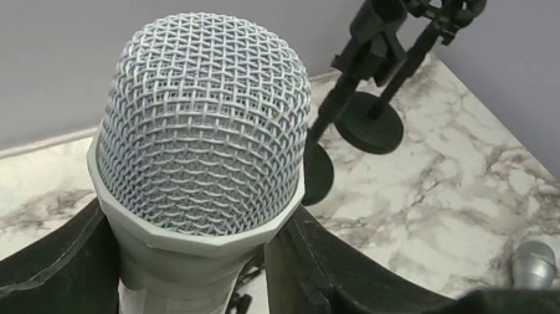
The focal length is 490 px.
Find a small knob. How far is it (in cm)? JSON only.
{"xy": [534, 269], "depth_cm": 58.0}
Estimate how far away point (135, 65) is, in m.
0.094
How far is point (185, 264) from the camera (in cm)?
10.6
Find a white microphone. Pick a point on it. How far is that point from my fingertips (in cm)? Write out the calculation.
Where the fingertips would meet: at (200, 203), depth ≈ 14.9 cm
White microphone: at (198, 148), depth ≈ 9.2 cm
Ahead = object depth - fingertip depth = 9.2 - 14.9 = -5.7 cm
Right of the fingertips ≈ 0.2 cm
Down from the fingertips ≈ -1.8 cm
Distance = sqrt(ahead^2 + right^2 + down^2) = sqrt((-5.7)^2 + 0.2^2 + (-1.8)^2) = 6.0 cm
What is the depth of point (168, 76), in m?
0.091
